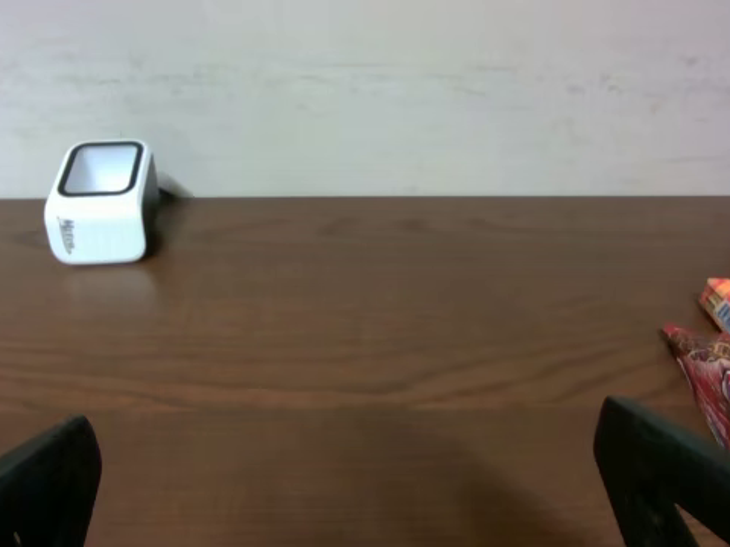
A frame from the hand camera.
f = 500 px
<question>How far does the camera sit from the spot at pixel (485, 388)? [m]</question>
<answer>0.346 metres.</answer>
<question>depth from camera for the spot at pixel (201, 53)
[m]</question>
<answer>0.521 metres.</answer>
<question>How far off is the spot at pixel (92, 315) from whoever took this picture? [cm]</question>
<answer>39.6 centimetres.</answer>
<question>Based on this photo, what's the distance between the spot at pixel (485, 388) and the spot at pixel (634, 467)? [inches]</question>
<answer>10.4 inches.</answer>
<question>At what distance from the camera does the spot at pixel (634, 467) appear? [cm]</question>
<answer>8.8 centimetres.</answer>
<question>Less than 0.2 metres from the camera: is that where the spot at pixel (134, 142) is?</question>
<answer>No.</answer>
